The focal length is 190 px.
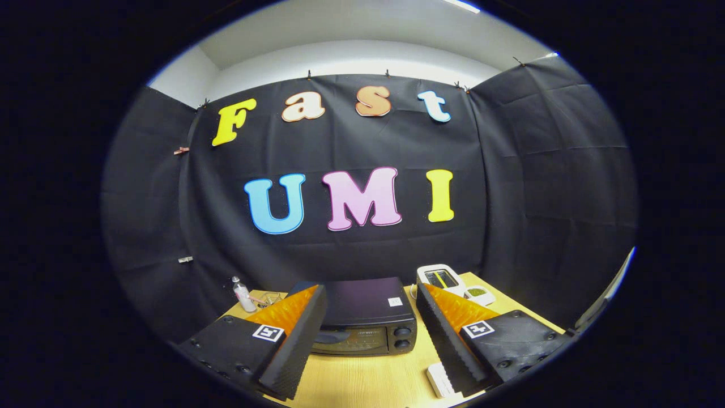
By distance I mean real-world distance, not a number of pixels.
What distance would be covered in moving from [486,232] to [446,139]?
72.3cm

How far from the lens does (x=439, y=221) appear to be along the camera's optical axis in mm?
983

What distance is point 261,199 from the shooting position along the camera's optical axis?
84.9 centimetres

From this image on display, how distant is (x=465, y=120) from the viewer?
3.245 ft

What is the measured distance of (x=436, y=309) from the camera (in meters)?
0.096

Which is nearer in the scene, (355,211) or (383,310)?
(383,310)

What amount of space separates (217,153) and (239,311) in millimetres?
979

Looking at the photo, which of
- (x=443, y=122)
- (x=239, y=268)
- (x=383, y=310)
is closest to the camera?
(x=383, y=310)

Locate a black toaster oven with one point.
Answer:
(365, 318)

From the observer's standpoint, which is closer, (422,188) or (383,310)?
(383,310)

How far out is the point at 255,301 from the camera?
62.0 centimetres

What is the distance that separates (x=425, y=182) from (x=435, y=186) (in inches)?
2.56

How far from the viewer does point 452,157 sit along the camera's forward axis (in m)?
0.984

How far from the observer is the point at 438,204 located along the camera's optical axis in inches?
38.47

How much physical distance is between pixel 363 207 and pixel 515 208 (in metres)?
0.934

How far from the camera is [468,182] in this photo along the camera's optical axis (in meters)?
1.003

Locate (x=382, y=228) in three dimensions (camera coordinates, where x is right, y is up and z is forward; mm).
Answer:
(72, -97, 941)

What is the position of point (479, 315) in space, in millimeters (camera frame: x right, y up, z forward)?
(66, -70, 77)

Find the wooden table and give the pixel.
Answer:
(368,379)

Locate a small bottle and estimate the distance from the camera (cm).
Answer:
[243, 296], 54.3 cm
